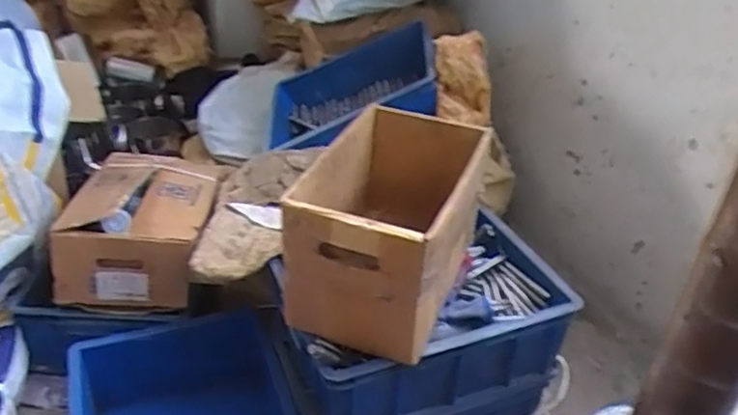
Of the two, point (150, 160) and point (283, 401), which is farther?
point (150, 160)

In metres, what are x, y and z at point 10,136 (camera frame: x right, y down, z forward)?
(-0.581, -0.115, 1.055)

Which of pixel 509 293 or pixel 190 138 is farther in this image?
pixel 190 138

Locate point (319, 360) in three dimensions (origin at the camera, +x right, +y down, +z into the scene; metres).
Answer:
(-0.063, 0.193, 0.821)

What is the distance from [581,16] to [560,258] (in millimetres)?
527

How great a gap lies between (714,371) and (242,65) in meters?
1.569

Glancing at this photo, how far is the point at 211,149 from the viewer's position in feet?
5.210

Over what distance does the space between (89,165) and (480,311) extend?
1.104 meters

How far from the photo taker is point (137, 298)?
106.1 centimetres

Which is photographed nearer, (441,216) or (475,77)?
(441,216)

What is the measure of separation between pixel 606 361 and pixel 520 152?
0.515 metres

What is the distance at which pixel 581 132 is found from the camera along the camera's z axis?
1331mm

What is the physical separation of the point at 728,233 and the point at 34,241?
1086 mm

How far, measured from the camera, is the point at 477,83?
4.072 ft

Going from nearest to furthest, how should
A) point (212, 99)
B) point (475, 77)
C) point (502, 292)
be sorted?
point (502, 292) → point (475, 77) → point (212, 99)

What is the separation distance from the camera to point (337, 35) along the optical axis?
1.546m

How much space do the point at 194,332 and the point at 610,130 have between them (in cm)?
85.4

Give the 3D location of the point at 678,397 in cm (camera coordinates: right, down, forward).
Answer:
(22.4, 13.7, 47.1)

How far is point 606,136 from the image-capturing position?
126.9 cm

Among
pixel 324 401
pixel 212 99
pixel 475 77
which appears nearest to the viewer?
pixel 324 401

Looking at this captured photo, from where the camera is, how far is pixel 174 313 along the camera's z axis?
106.9cm

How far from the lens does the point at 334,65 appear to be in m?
1.496

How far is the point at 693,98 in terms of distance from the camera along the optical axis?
1125 mm
